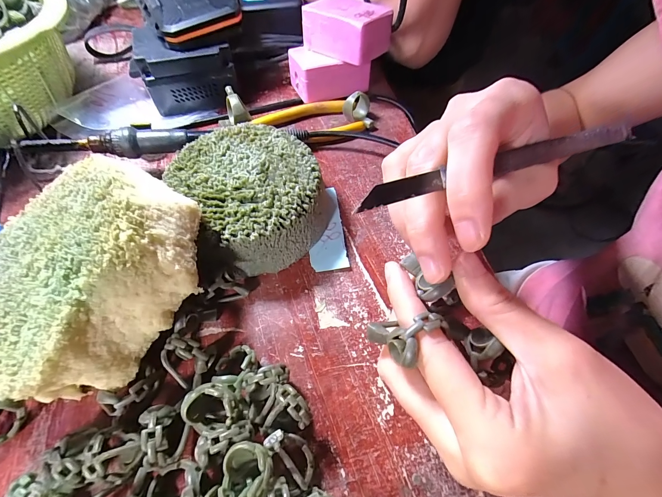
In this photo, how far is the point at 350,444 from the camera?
157mm

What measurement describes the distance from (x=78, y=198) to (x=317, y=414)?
16.3cm

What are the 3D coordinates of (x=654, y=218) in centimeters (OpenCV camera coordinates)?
(19.3, -1.8, 18.0)

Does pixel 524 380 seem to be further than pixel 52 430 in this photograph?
No

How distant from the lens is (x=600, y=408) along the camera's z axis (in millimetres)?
100

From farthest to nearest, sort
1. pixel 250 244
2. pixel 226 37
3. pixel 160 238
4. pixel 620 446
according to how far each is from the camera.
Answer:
1. pixel 226 37
2. pixel 250 244
3. pixel 160 238
4. pixel 620 446

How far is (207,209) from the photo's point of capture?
181mm

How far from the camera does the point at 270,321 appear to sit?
0.19 meters

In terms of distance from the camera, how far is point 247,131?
21.7cm

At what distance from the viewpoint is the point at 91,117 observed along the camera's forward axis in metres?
0.26

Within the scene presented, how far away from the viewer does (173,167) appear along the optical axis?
0.20 m

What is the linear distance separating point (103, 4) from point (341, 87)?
0.34 m

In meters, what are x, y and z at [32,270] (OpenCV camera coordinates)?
(-0.143, 0.010, 0.144)

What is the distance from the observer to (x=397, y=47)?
1.097ft

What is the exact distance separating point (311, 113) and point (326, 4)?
0.298ft

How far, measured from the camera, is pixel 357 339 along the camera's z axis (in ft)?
0.61

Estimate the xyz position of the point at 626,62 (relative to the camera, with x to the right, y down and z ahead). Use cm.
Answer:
(23.9, -15.0, 24.3)

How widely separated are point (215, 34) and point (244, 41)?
28 mm

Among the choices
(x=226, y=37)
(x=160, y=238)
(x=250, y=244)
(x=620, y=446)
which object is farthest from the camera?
(x=226, y=37)

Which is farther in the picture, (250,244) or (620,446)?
(250,244)

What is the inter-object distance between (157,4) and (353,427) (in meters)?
0.36

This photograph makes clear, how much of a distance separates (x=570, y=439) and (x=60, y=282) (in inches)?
8.07

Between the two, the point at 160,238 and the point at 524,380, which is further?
the point at 160,238
